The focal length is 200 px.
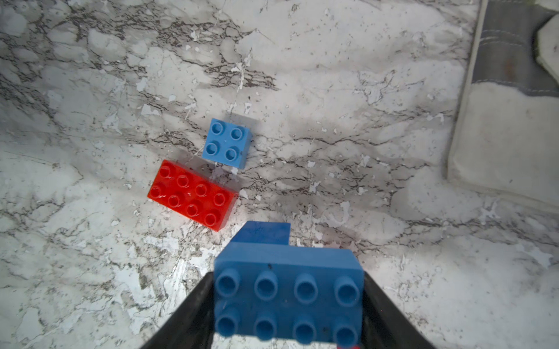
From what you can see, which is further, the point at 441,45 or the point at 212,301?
the point at 441,45

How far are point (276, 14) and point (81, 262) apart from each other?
10.87 inches

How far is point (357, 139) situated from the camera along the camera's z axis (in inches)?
7.03

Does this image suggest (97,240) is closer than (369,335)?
No

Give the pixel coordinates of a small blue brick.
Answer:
(263, 234)

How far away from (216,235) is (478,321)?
0.239 m

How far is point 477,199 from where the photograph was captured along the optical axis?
0.176 meters

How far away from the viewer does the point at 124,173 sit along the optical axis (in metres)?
0.178

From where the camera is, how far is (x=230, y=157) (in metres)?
0.159

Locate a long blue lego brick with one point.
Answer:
(288, 290)

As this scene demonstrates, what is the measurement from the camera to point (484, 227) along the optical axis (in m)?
0.174

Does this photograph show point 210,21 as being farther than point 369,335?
Yes

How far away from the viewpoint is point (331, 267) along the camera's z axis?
0.067m

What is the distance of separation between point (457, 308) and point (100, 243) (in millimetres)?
319

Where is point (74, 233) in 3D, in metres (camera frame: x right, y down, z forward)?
(-0.185, 0.051, 0.175)

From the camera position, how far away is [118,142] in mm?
180

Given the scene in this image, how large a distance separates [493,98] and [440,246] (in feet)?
0.430

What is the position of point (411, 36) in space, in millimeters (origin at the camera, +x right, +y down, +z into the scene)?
(122, -120, 184)

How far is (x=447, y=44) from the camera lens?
0.602 ft
